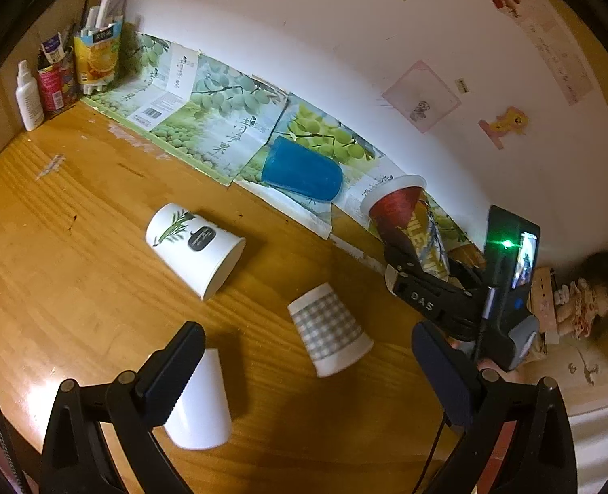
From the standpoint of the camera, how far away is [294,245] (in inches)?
12.45

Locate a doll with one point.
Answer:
(588, 298)

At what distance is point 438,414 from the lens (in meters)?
0.321

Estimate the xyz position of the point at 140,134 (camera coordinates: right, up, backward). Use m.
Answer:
(-0.231, 0.161, -0.269)

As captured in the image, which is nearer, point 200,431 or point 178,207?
point 200,431

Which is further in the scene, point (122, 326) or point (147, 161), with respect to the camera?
point (147, 161)

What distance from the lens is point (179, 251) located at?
0.197 metres

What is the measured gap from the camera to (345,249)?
0.352 metres

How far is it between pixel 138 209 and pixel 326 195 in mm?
240

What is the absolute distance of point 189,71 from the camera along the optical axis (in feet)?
0.913

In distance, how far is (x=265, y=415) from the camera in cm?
22.1

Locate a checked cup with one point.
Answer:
(330, 330)

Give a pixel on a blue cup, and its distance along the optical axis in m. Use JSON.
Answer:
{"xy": [301, 175], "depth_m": 0.313}

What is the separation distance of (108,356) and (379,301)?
13.90 inches

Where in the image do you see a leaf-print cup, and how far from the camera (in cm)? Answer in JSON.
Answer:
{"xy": [194, 250], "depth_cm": 19.7}

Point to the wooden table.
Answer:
(83, 225)

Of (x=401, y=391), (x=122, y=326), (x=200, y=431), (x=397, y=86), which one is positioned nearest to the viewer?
(x=200, y=431)

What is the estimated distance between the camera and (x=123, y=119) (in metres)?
0.262

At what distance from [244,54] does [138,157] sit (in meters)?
0.192

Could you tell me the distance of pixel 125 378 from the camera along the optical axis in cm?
6.1

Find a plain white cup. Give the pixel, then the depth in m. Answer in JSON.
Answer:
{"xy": [200, 403], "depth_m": 0.158}

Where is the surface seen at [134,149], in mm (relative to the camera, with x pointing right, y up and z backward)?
(-228, 132, -259)

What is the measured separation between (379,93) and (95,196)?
360 mm
